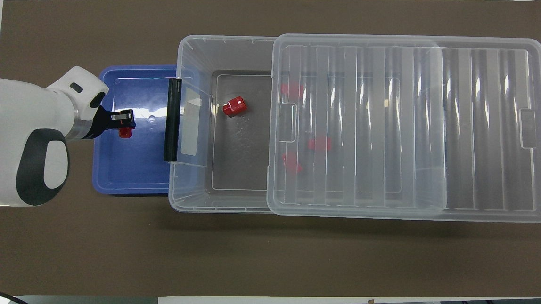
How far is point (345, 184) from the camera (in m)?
0.67
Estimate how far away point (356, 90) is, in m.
0.67
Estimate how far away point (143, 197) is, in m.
0.83
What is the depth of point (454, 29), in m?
0.89
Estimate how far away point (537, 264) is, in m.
0.81
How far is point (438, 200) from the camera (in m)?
0.66
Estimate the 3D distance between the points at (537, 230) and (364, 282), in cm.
46.6
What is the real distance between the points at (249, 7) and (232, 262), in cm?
68.2
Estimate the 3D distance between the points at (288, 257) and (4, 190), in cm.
58.7
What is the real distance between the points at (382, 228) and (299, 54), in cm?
48.7
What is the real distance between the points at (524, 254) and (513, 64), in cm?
48.4
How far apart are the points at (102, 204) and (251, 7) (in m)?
0.66
